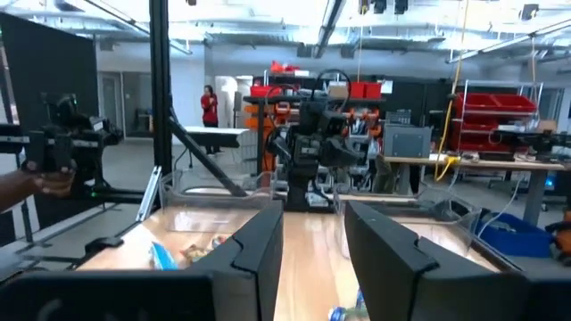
Input: Depth reading at point (454, 234)?
a. 0.55 metres
b. 0.38 metres
c. 0.78 metres
d. 1.12 metres
Output: a. 0.55 metres
Input: Point (238, 158): how much farther than point (364, 274)?
a. 2.14 metres
b. 8.20 metres
c. 3.35 metres
d. 5.24 metres
Output: c. 3.35 metres
Input: is point (304, 56) behind point (413, 12) depth-wise
a. No
b. Yes
Output: b. Yes
Input: which is deeper point (475, 54) or point (395, 201)
a. point (395, 201)
b. point (475, 54)
Output: b. point (475, 54)
Input: I'm wondering how far point (454, 234) is from point (413, 12).
a. 4.86 metres
b. 7.54 metres
c. 18.09 metres
d. 11.67 metres
Output: a. 4.86 metres
Input: what is distance between point (395, 201) and point (304, 56)
a. 4.90 metres
b. 10.48 metres
c. 1.07 metres
d. 2.29 metres
Output: a. 4.90 metres
